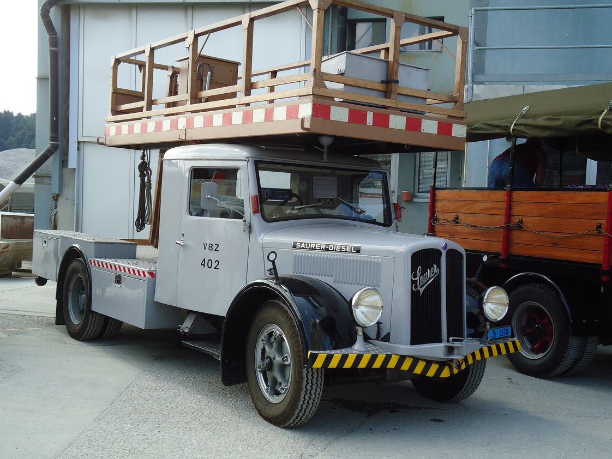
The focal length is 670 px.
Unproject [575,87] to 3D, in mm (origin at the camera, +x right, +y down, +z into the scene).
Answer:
(2866, -1510, 7100)

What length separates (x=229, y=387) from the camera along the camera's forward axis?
572 centimetres

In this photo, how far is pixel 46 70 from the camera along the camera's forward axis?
15250 mm

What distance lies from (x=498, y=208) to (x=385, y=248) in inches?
108

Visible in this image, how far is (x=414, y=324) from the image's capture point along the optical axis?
464 cm

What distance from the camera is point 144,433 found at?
448 cm

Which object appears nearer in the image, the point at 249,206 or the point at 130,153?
the point at 249,206

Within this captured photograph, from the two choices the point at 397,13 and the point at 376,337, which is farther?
the point at 397,13

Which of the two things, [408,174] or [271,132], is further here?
[408,174]

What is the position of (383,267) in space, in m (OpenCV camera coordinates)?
(0.54, 0.27, 4.70)

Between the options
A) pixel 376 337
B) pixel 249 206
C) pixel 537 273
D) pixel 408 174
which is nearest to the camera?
pixel 376 337

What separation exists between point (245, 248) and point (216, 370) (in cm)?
148

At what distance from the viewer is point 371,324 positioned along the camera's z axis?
4.40 meters

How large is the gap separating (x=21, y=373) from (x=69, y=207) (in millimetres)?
9624

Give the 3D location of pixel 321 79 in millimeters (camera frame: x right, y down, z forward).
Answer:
(116, -1122, 4981)

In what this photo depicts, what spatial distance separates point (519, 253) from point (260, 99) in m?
3.14

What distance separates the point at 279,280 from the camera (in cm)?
478

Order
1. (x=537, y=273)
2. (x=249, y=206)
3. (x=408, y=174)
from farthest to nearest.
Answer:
(x=408, y=174) > (x=537, y=273) > (x=249, y=206)

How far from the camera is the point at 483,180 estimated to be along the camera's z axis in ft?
36.7

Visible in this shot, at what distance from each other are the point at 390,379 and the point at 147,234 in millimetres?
10095

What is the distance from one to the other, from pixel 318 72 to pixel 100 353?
378 cm

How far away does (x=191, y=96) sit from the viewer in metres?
6.45

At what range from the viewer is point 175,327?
6.34 m
